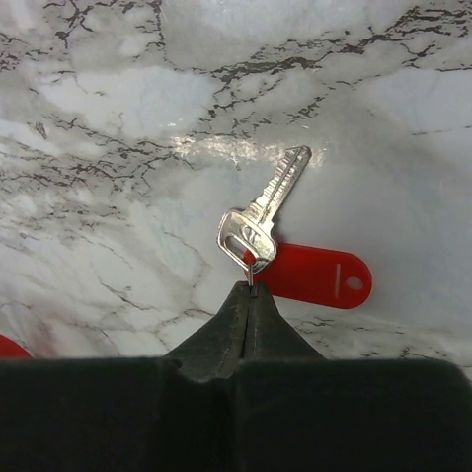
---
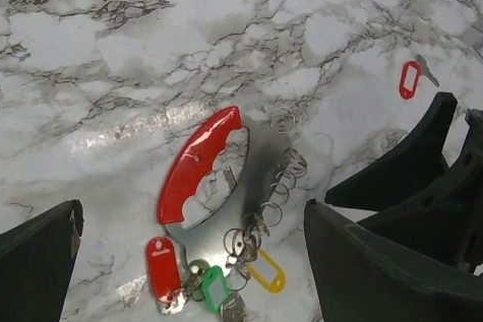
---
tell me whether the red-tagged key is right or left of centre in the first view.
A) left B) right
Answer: B
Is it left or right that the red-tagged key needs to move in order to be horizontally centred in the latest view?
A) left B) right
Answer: B
